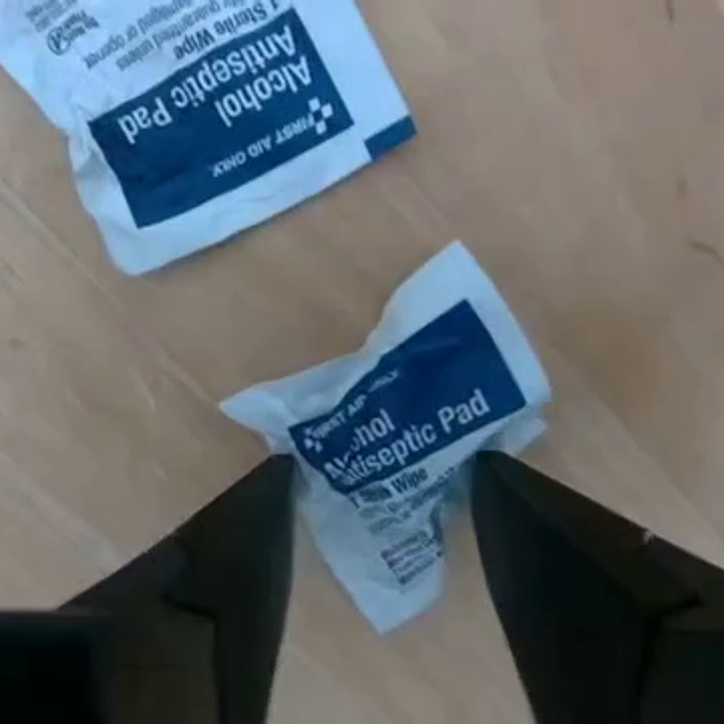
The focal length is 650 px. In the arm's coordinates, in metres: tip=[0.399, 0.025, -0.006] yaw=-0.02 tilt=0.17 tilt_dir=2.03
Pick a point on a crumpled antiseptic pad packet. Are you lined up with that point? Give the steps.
Crumpled antiseptic pad packet: at (401, 427)
Going straight down, the gripper lands at: (381, 476)
Gap right in the image ≈ 0.002 m
Gap up in the image ≈ 0.013 m
Image right, in the arm's axes = (cos(yaw), sin(yaw)) = (cos(-0.02), sin(-0.02)) = (1.000, -0.020)
Image up, in the arm's axes = (-sin(yaw), cos(yaw)) = (0.020, 1.000)
Move = gap right × image right + gap up × image up = 0.002 × (1.000, -0.020) + 0.013 × (0.020, 1.000) = (0.002, 0.013) m
New position = tip + move = (0.399, 0.025) + (0.002, 0.013) = (0.401, 0.038) m
Distance to move = √(0.002² + 0.013²) = 0.013 m
Lined up (within 0.02 m)? 0.013 < 0.02, so yes
